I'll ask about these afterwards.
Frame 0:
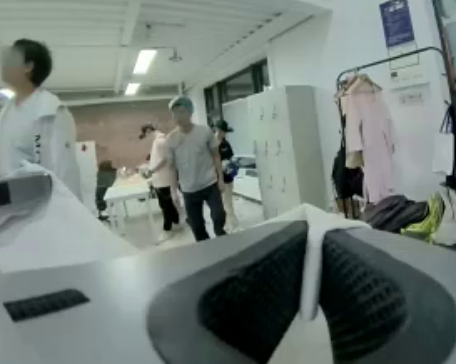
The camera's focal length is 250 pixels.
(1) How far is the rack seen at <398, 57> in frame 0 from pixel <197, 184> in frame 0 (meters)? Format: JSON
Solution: {"estimate_m": 2.25}
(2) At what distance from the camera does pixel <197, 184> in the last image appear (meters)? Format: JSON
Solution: {"estimate_m": 2.58}
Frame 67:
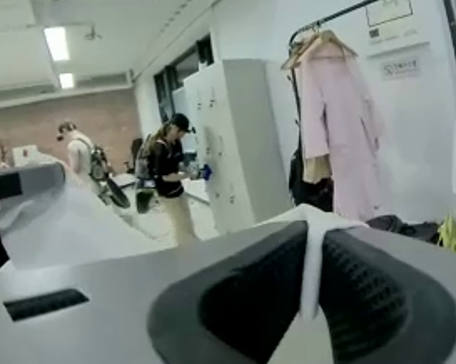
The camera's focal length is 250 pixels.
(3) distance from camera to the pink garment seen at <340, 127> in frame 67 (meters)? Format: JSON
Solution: {"estimate_m": 1.13}
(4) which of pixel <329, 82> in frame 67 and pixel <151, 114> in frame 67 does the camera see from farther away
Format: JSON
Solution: {"estimate": "pixel <151, 114> in frame 67"}
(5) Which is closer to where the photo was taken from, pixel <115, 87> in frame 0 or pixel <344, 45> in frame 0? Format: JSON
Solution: {"estimate": "pixel <344, 45> in frame 0"}
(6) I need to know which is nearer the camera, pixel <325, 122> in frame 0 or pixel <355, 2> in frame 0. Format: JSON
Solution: {"estimate": "pixel <355, 2> in frame 0"}
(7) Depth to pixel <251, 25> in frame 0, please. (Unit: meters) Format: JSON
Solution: {"estimate_m": 3.28}
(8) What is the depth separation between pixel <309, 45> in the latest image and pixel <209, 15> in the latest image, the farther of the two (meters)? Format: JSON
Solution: {"estimate_m": 1.63}
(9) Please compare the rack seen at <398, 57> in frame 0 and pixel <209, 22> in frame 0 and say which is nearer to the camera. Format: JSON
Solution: {"estimate": "rack seen at <398, 57> in frame 0"}
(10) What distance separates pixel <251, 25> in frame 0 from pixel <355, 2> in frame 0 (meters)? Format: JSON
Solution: {"estimate_m": 1.76}
